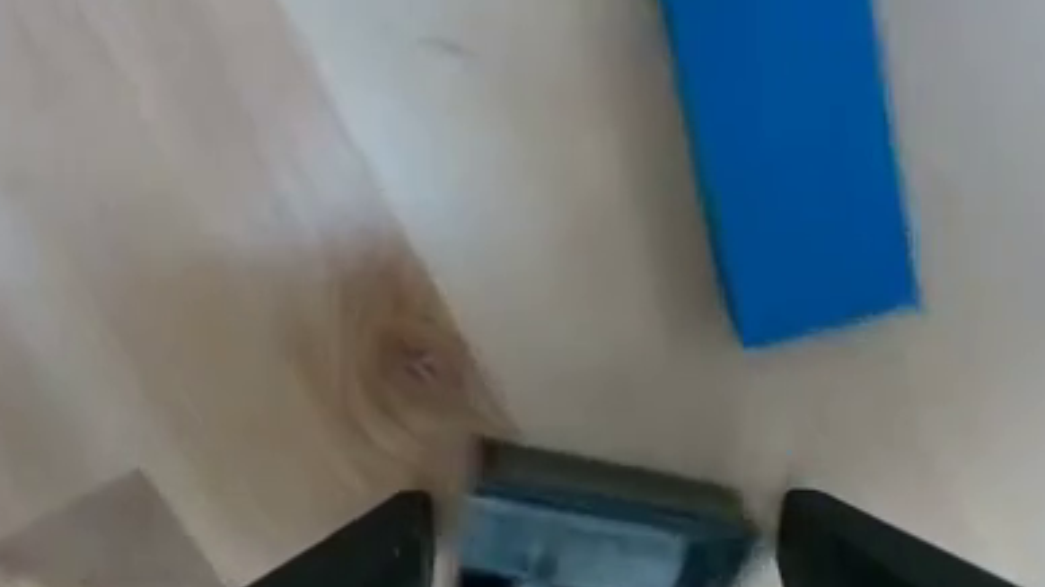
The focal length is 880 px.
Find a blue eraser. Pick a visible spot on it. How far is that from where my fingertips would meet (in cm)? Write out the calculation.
Where the fingertips would meet: at (614, 534), depth ≈ 11.0 cm
Blue eraser: at (777, 106), depth ≈ 9.2 cm
Forward = object depth − fingertip depth = 9.2 − 11.0 = -1.8 cm
Right of the fingertips ≈ 1.6 cm
Down from the fingertips ≈ -4.8 cm
Straight-line distance = √(forward² + right² + down²) = √((-1.8)² + 1.6² + (-4.8)²) = 5.4 cm
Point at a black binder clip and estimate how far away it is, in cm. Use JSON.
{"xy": [601, 558], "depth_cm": 10.5}
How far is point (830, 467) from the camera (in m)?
0.113
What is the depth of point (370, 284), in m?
0.105
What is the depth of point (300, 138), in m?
0.100
